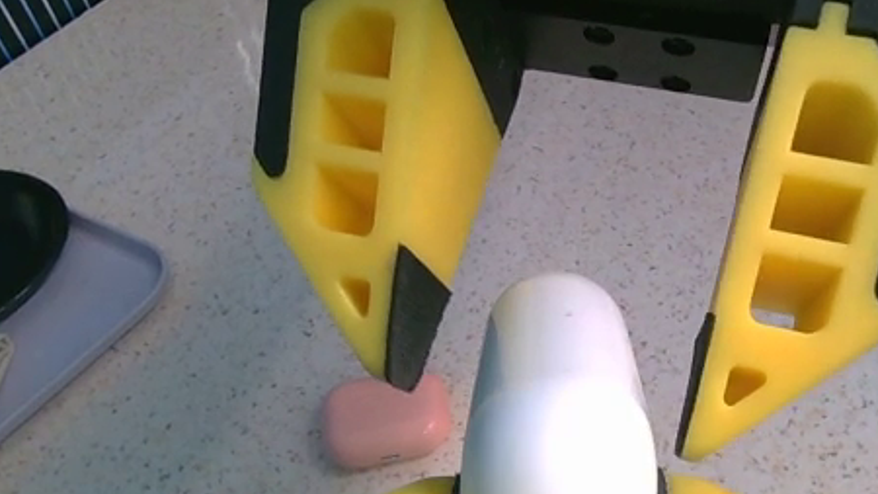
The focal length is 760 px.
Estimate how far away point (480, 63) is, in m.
0.138
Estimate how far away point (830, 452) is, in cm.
35.7
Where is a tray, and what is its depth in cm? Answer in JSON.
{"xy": [108, 280], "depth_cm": 43.7}
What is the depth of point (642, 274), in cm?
43.9
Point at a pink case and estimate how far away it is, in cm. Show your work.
Location: (377, 424)
Opposite edges: (325, 428), (449, 414)
Span in pixels = sqrt((449 - 325)**2 + (428 - 414)**2) = 125 px
Physical span ~ 5.7 cm
Distance from the camera = focal length * physical span / span in pixels = 760 * 5.7 / 125 = 34.7 cm
